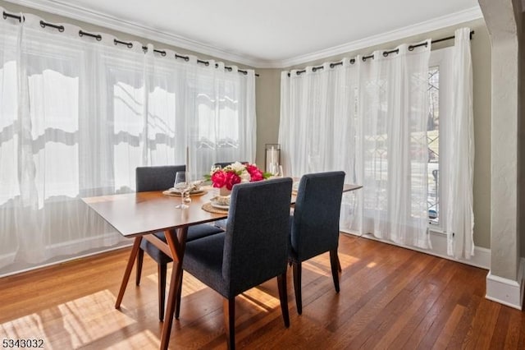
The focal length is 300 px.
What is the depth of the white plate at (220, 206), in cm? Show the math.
Endpoints: (210, 204), (229, 206)
True span ~ 12.1 cm
Span in the image = sqrt((229 - 210)**2 + (206 - 204)**2) = 19 px
Depth = focal length * true span / span in the image = 300 * 12.1 / 19 = 191.1 cm
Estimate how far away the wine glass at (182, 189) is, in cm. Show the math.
Endpoints: (180, 171), (183, 208)
True span ~ 25.2 cm
Span in the image = sqrt((183 - 180)**2 + (208 - 171)**2) = 37 px
Depth = focal length * true span / span in the image = 300 * 25.2 / 37 = 204.3 cm
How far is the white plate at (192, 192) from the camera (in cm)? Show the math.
Endpoints: (162, 192), (205, 191)
True span ~ 34.7 cm
Span in the image = sqrt((205 - 162)**2 + (192 - 191)**2) = 43 px
Depth = focal length * true span / span in the image = 300 * 34.7 / 43 = 242.1 cm
